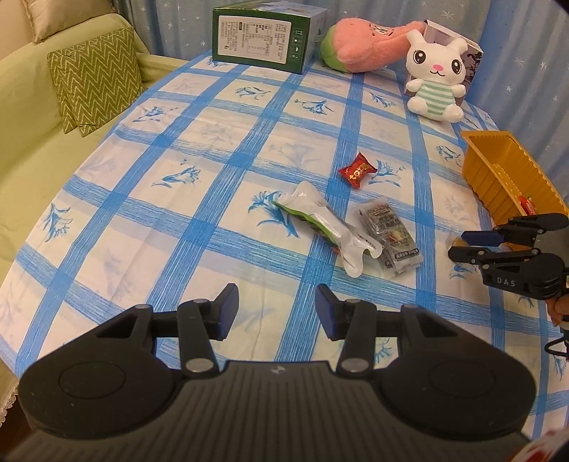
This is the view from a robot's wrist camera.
Q1. Pixel (264, 254) or pixel (467, 161), farther from camera?
A1. pixel (467, 161)

Q2. What distance is there between pixel (197, 342) and pixel (264, 254)? Round it.
A2. 18 cm

Q3. Compute the depth of pixel (273, 223) in camera coordinates. Round it.
A3. 27 cm

Q4. Estimate how far from the lens pixel (91, 136) is. Round it.
A4. 83 cm

Q5. Would you say pixel (199, 201) sits under 20 cm away from the camera? Answer yes or no.
A5. no

Q6. Based on this photo, what's the distance between pixel (273, 223) and pixel (91, 136)? Round it.
A6. 99 cm

Q7. Looking at this photo, what's the depth of pixel (214, 223)? Round it.
A7. 26 cm

Q8. Say the depth of pixel (197, 342). Round it.
A8. 7 cm

